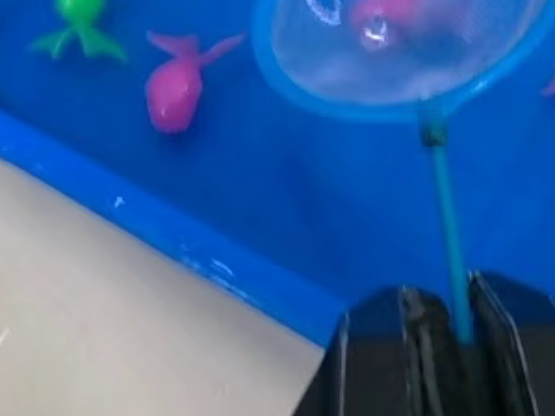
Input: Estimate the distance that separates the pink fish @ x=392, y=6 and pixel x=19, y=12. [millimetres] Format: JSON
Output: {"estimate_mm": 167}
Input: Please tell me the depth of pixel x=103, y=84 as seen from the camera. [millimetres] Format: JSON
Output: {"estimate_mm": 266}
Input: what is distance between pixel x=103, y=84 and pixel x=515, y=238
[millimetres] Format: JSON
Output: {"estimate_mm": 153}
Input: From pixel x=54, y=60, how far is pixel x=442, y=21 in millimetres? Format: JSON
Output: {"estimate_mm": 158}
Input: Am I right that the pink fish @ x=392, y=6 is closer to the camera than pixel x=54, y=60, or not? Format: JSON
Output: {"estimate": true}
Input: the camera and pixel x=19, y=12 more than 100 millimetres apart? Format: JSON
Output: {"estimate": true}
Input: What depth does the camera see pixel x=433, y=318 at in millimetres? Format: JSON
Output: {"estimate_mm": 78}
